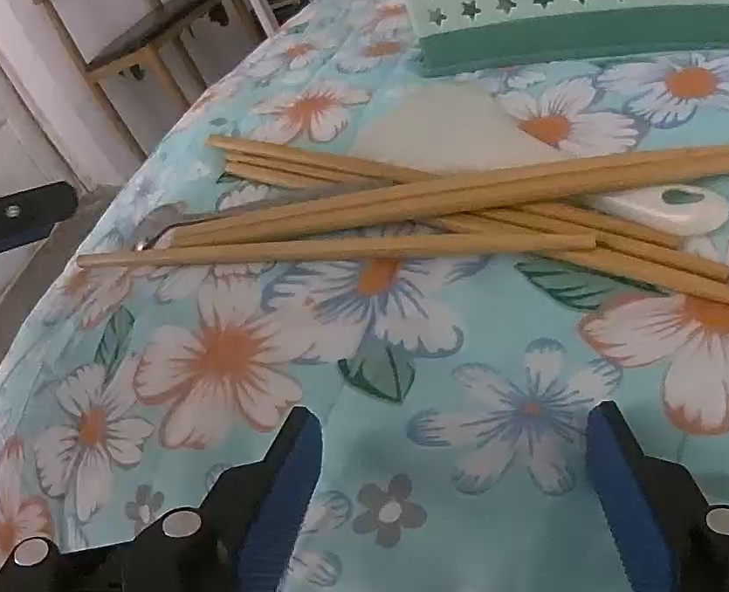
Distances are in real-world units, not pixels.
range the spot at pixel x=664, y=299 to the spot at pixel x=649, y=278:
0.7 cm
measured depth of the spot at pixel x=677, y=492:
7.5 cm
the spot at pixel x=99, y=40 z distance from camera:
135.5 cm
